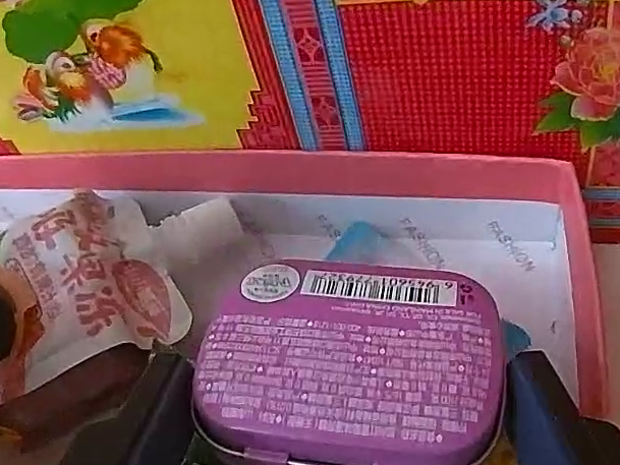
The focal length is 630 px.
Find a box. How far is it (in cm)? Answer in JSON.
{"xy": [502, 223], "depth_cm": 17.9}
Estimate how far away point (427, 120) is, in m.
0.17
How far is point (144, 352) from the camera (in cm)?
15.5
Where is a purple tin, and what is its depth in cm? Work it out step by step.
Location: (354, 374)
Edge pixels: (197, 360), (502, 388)
Span in pixels = sqrt((502 - 197)^2 + (388 - 360)^2) = 306 px
Real span ≈ 5.6 cm
Depth = focal length * real span / span in pixels = 630 * 5.6 / 306 = 11.5 cm
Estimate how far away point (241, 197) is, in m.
0.19
